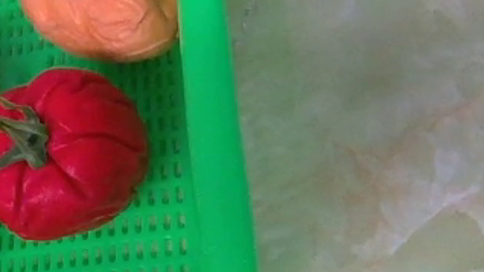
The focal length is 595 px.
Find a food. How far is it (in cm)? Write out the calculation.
Pixel: (62, 157)
Edge pixels: (29, 82), (87, 229)
Size in the image = √((87 - 29)² + (229 - 82)²) = 158 px
True size ≈ 6.4 cm
Depth = focal length · true size / size in the image = 595 · 6.4 / 158 = 24.1 cm
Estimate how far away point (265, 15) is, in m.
0.300
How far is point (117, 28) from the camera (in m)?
0.255
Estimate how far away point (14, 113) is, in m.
0.230
